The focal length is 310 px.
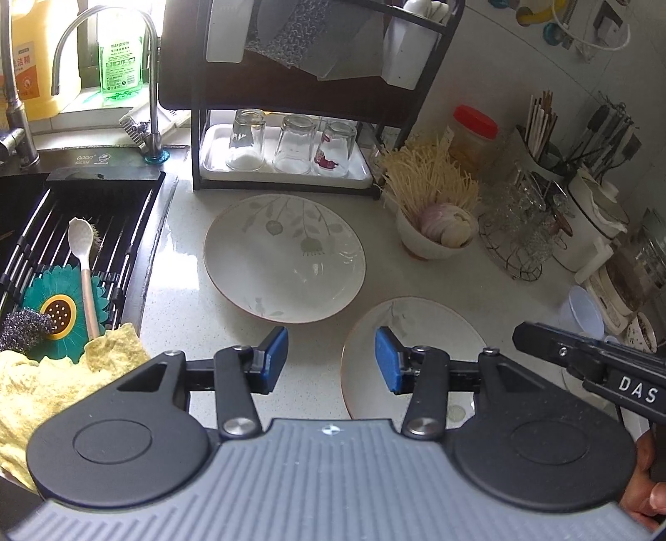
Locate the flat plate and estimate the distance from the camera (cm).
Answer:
(416,333), 34.8 cm

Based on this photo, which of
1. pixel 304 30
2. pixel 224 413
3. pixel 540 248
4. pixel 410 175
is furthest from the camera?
pixel 540 248

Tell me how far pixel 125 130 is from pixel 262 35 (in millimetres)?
368

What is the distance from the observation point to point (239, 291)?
330 millimetres

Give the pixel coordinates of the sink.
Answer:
(54, 243)

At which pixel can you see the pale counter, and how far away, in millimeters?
(491,286), 461 millimeters

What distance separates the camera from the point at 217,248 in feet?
1.102

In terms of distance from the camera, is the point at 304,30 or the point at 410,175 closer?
the point at 304,30

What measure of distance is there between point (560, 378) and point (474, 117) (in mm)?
476

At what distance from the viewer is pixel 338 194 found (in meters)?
0.487

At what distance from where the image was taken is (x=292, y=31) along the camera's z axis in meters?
0.279

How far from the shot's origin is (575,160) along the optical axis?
0.584 m

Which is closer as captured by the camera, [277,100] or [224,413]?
[224,413]

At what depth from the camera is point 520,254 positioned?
0.492m

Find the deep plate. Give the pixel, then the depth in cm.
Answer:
(285, 258), 38.2 cm

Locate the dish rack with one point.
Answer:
(281, 186)

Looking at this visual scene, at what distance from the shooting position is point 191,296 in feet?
1.044

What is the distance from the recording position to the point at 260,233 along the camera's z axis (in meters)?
0.388

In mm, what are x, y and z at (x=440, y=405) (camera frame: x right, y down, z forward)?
(26, 35, 67)

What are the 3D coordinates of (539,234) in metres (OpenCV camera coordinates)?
(0.341, -0.045, 0.434)

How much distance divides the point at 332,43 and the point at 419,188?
8.50 inches

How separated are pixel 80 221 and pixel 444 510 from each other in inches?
20.69
